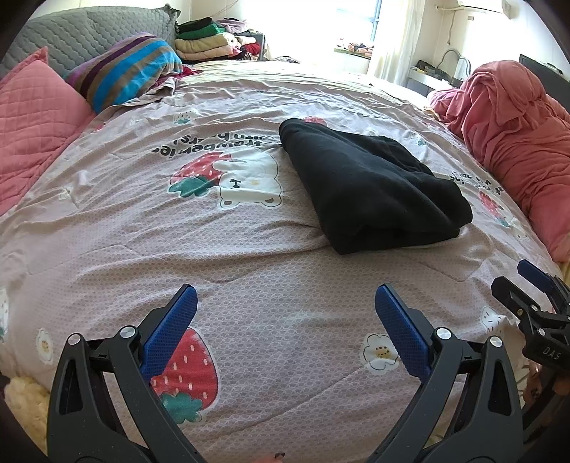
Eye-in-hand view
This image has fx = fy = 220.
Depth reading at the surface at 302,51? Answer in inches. 82.0
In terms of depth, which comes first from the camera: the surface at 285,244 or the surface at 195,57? surface at 285,244
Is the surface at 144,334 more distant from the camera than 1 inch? yes
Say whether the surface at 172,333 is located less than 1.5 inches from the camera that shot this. no
